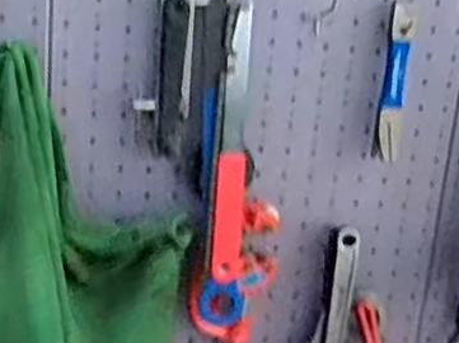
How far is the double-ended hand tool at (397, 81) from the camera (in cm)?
89.1
